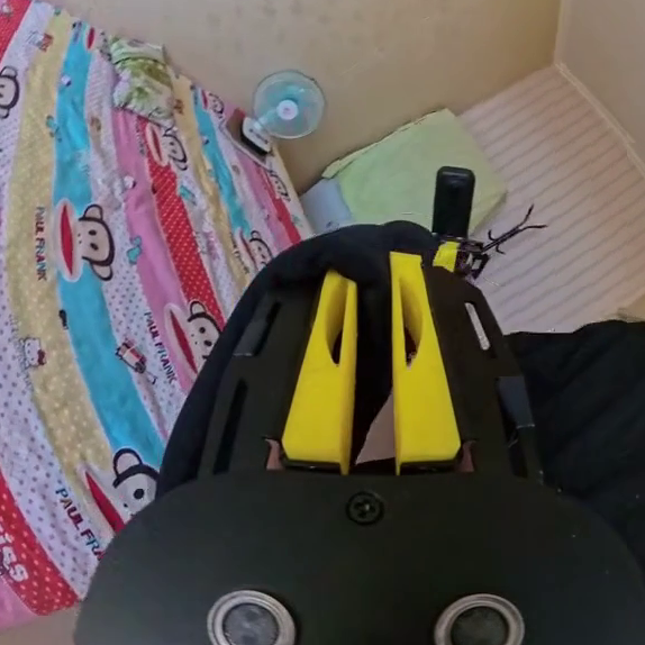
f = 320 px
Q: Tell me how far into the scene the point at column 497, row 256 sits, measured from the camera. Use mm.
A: 2362
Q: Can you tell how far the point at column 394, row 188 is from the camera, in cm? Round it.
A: 232
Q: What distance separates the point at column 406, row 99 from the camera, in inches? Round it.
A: 77
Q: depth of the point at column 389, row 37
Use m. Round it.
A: 1.34
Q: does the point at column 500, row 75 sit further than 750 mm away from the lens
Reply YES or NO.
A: YES
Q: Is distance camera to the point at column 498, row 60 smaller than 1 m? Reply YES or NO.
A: NO
